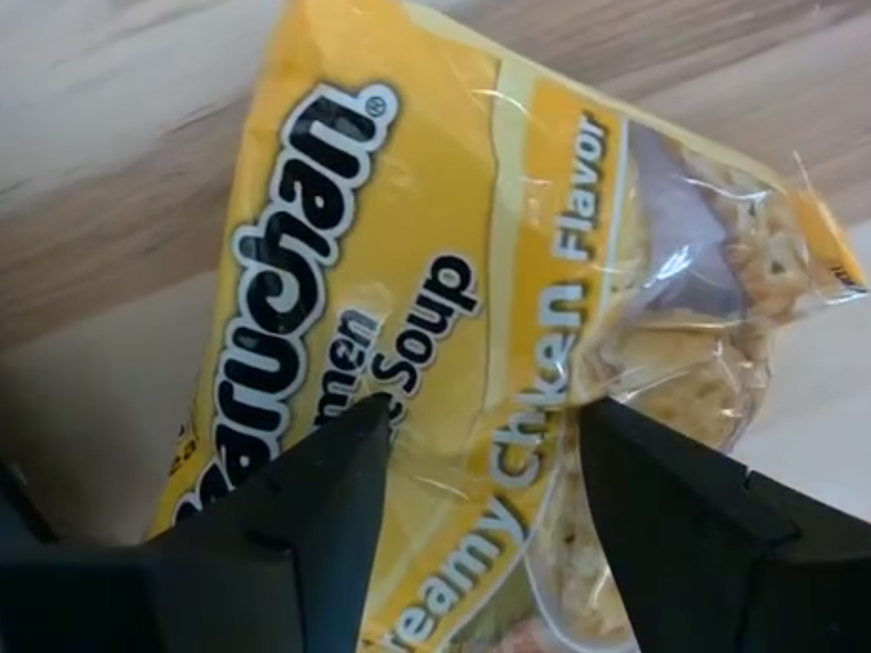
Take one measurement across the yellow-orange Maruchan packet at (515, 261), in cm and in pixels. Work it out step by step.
Real span ~ 8.4 cm
Edges: (379, 546), (596, 93)
Span in pixels = sqrt((596 - 379)**2 + (546 - 93)**2) = 502 px
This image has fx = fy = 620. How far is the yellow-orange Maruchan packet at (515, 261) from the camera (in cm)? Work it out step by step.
Distance = focal length * real span / span in pixels = 620 * 8.4 / 502 = 10.4 cm
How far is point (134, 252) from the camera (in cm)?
11.3
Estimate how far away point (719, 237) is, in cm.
10.5
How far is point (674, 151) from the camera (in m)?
0.101
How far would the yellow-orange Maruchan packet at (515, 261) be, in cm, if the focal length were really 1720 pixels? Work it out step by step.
Distance = focal length * real span / span in pixels = 1720 * 8.4 / 502 = 28.8 cm
